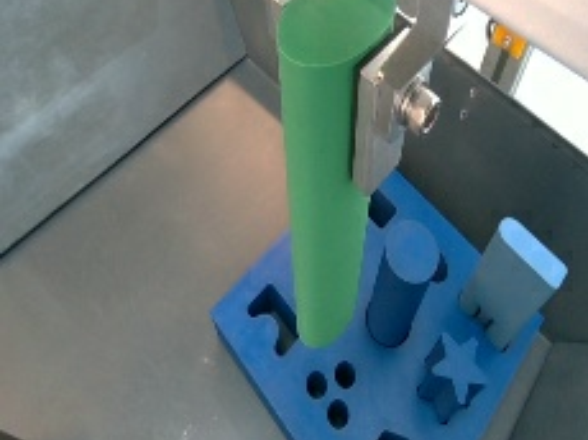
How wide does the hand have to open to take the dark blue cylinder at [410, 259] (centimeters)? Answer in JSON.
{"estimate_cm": 3.9}

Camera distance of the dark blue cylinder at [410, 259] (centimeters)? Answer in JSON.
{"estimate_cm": 29.4}

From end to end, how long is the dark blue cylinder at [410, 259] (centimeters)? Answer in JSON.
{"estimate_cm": 10.2}

